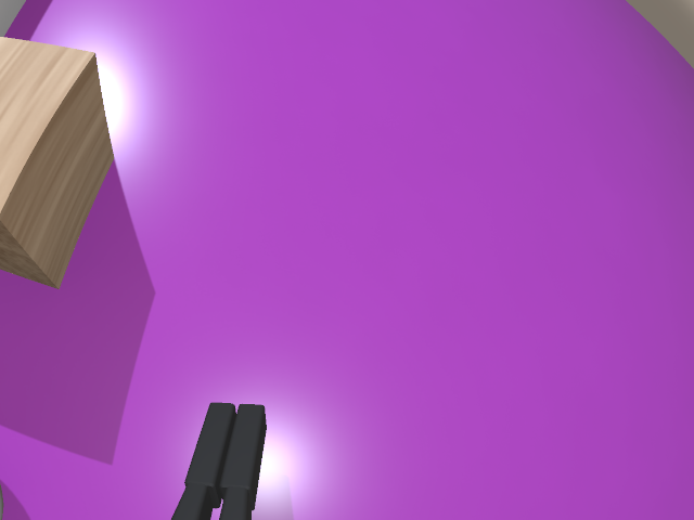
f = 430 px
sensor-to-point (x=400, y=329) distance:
15.3 cm.
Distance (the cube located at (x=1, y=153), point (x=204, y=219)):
7.5 cm.
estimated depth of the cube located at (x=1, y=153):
7.5 cm.
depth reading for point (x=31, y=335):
10.8 cm.
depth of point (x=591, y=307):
19.4 cm.
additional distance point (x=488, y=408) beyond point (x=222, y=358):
2.5 cm.
